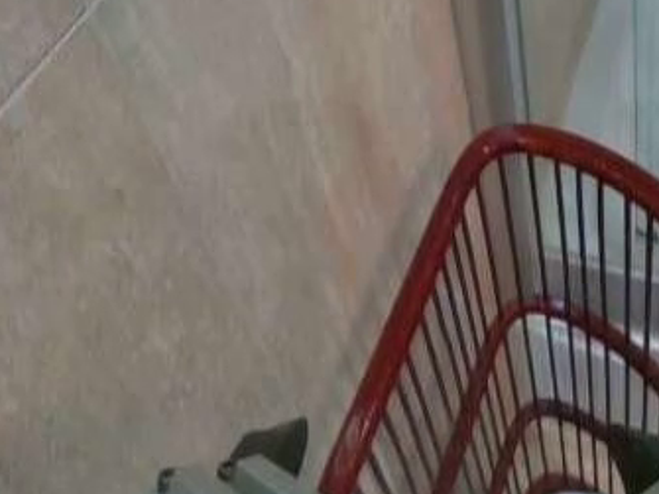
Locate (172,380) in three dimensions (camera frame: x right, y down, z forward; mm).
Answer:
(-63, 41, 278)

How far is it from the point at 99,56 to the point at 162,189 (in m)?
0.046

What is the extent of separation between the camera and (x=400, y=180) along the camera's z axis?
40.8 cm

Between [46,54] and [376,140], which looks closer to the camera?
[46,54]

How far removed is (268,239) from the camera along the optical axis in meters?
0.313

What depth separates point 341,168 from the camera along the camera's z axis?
0.354m

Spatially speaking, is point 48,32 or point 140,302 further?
point 140,302

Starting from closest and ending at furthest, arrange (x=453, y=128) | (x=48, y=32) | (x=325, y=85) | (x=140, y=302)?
(x=48, y=32), (x=140, y=302), (x=325, y=85), (x=453, y=128)

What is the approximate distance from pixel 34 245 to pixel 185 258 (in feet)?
0.209

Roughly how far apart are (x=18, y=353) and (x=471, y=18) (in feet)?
0.982

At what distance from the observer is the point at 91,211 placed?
23.5 centimetres

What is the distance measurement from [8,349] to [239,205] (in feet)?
0.336

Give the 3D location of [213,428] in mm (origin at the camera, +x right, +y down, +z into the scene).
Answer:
(-51, 61, 302)

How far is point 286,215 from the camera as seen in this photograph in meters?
0.322

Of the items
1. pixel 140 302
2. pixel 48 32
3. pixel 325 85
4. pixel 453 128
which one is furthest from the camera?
pixel 453 128

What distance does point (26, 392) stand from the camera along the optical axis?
227 millimetres

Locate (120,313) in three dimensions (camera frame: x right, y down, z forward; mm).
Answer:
(-75, 18, 252)

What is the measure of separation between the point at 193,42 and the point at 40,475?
0.128m

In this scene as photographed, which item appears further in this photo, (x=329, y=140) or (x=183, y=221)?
(x=329, y=140)

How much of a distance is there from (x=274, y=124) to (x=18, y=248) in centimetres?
12.1

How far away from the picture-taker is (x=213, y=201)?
0.281m

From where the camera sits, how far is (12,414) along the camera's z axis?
224mm

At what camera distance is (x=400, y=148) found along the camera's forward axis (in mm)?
401
